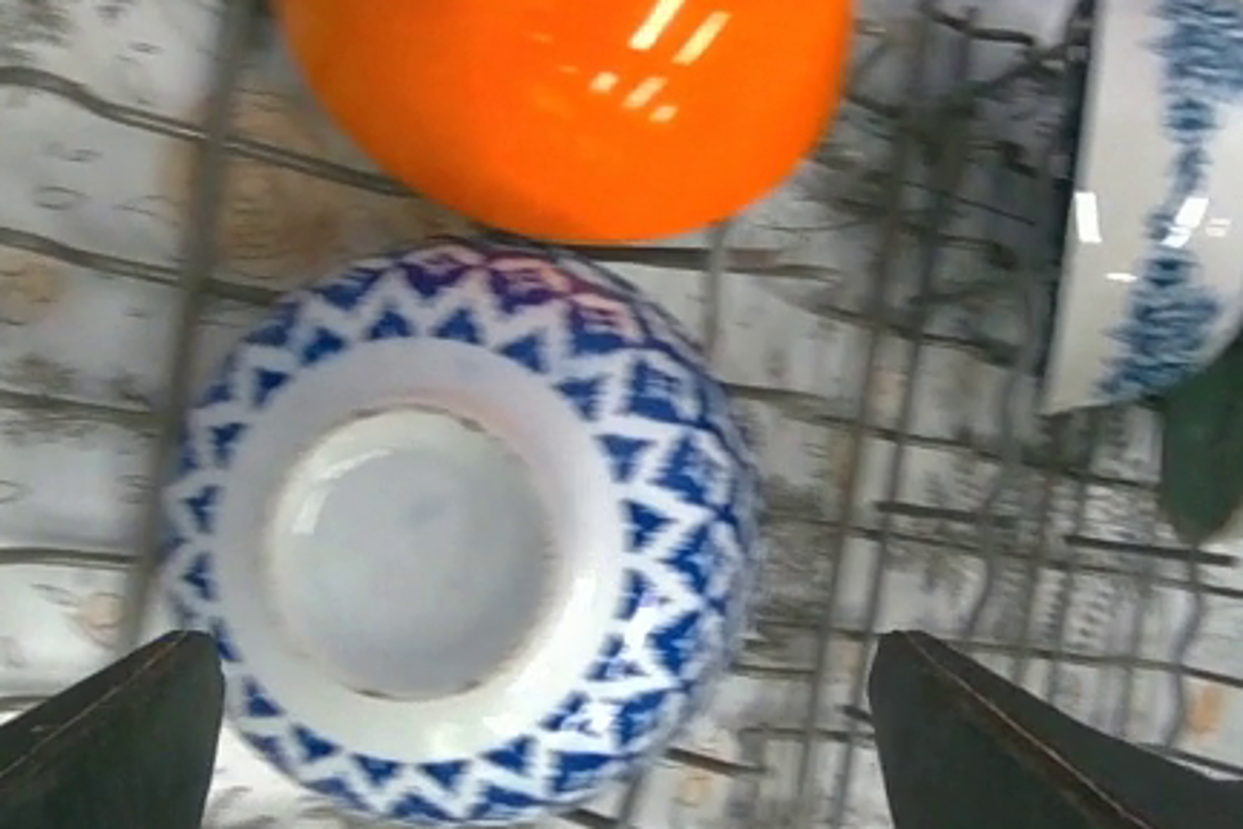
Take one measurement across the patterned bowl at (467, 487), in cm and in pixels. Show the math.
Physical size ≈ 9.9 cm
Edges: (332, 278), (600, 788)
Apparent size = √((600 - 332)² + (788 - 278)²) = 576 px
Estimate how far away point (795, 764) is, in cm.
35.0
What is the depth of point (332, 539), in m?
0.193
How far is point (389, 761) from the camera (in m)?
0.205
